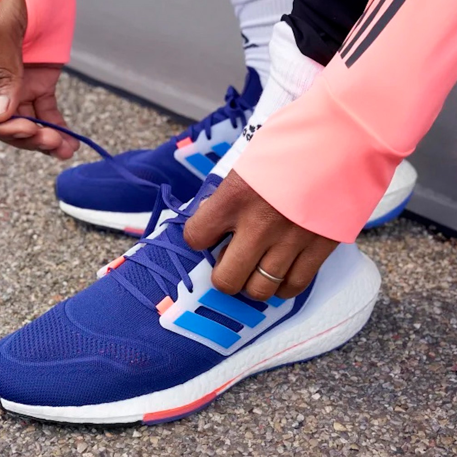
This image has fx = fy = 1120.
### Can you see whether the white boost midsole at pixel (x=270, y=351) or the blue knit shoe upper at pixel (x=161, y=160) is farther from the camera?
the blue knit shoe upper

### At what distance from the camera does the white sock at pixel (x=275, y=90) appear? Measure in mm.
708 mm.

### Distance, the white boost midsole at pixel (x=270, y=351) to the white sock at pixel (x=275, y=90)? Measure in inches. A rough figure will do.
Roughly 7 in in a straight line.

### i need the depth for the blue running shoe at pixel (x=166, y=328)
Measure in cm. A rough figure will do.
Maybe 72 cm.

